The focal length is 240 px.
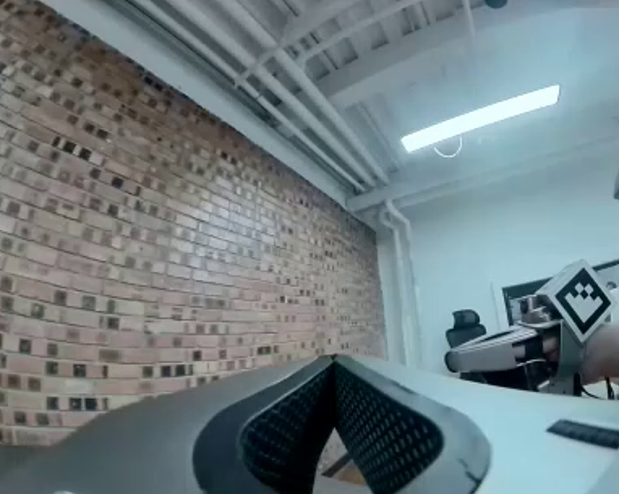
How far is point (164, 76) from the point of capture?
110.4cm

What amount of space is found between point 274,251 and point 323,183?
1.055 meters

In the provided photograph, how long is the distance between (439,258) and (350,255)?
105.1 cm

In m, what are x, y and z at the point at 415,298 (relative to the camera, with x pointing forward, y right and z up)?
(2.466, 1.133, -0.578)

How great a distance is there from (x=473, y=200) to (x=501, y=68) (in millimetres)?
1477

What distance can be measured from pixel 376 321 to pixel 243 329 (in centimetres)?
184.4

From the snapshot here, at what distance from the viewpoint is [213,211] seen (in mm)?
1289

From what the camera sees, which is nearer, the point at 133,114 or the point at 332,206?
the point at 133,114

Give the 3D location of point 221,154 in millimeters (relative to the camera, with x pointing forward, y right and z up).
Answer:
(1390, -543, 549)

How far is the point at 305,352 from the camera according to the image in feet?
5.392

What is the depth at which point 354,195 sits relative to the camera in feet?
9.428

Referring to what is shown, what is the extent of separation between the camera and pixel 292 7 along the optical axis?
116.6 cm

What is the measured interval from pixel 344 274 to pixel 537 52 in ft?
9.104

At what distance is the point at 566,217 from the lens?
1.808 metres

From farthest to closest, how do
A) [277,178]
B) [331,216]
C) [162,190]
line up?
[331,216] → [277,178] → [162,190]

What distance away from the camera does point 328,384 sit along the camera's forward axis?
0.321ft

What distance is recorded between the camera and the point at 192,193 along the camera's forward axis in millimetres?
1193

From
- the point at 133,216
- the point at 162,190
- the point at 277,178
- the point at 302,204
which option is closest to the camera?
the point at 133,216

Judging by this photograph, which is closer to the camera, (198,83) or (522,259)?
(198,83)

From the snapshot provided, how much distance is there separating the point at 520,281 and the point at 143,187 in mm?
3180

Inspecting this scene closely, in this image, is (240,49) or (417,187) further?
(417,187)

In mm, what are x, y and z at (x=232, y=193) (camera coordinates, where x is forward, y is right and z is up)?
(1419, -463, 314)

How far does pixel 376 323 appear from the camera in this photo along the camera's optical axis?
2684 mm
